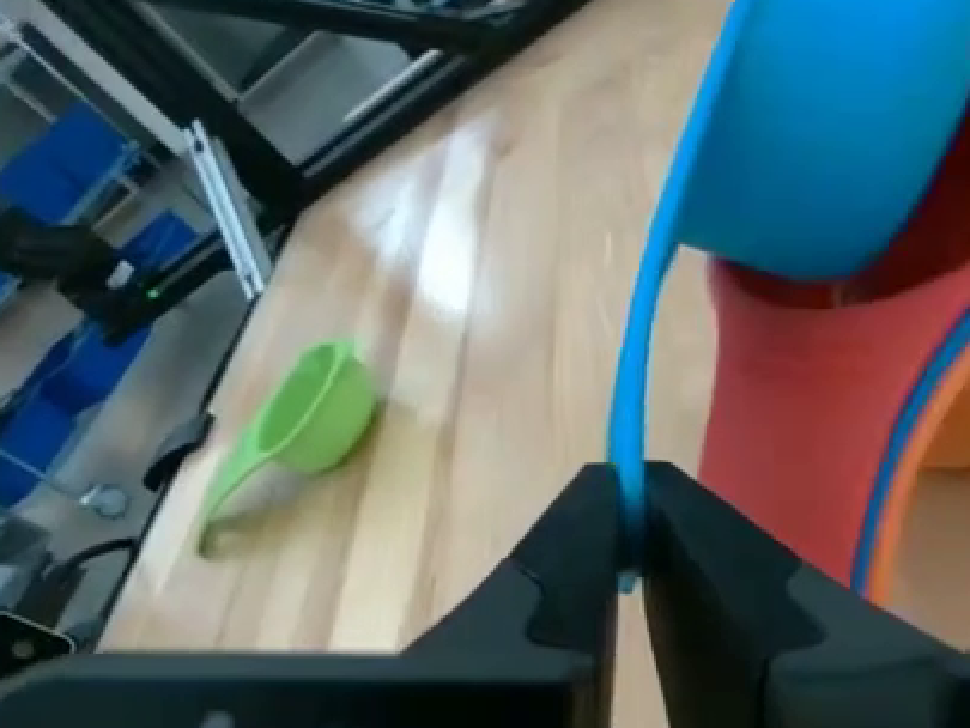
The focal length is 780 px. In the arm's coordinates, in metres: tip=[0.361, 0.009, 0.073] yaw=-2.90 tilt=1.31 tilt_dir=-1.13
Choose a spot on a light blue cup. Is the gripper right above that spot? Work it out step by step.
Light blue cup: pixel (849, 53)
Spot straight below the gripper: (853, 720)
Error right in the image ≈ 0.054 m
Error up in the image ≈ 0.037 m
Image right, in the arm's axes = (cos(yaw), sin(yaw)) = (cos(-2.90), sin(-2.90)) = (-0.971, -0.239)
Image up, in the arm's axes = (-sin(yaw), cos(yaw)) = (0.239, -0.971)
Move = error right × image right + error up × image up = 0.054 × (-0.971, -0.239) + 0.037 × (0.239, -0.971) = (-0.044, -0.049) m
Target = tip + move = (0.361, 0.009) + (-0.044, -0.049) = (0.317, -0.040) m
Length of the move = √((-0.044)² + (-0.049)²) = 0.066 m
Lined up (within 0.02 m)? 0.066 ≥ 0.02, so no
